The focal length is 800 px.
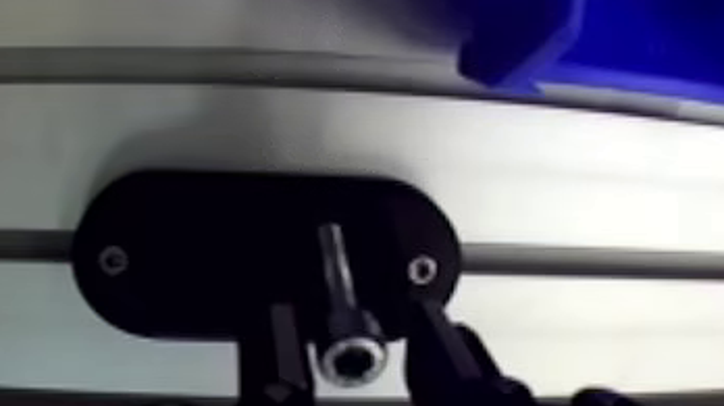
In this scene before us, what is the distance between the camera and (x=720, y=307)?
0.251m

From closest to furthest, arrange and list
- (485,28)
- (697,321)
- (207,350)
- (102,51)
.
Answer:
(485,28) → (102,51) → (207,350) → (697,321)

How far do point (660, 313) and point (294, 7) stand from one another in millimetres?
149

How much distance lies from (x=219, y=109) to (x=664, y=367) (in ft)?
0.549

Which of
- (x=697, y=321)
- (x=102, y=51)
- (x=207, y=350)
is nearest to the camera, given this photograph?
(x=102, y=51)

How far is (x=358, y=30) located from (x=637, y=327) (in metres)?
0.130

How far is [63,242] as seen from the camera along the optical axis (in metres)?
0.210

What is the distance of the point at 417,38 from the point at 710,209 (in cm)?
11.1

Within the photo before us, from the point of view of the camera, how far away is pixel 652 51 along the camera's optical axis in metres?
0.193

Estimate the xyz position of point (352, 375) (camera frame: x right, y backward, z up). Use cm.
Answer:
(-0.2, -17.1, -3.7)

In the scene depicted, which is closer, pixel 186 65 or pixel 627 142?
pixel 186 65

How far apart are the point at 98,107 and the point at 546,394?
161mm

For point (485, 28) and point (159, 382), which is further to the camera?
point (159, 382)

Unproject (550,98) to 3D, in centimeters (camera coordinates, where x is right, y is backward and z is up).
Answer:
(5.4, -22.4, 3.0)

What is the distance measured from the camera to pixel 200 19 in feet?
0.645

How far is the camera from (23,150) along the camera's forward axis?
19.7cm

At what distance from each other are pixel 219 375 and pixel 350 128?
0.081 m

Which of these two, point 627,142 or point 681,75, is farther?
point 627,142

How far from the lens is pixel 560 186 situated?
228 mm

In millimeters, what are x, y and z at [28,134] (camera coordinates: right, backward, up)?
(-87, -196, 19)

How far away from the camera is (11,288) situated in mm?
207

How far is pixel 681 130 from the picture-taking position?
0.755 feet

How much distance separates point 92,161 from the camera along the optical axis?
201mm
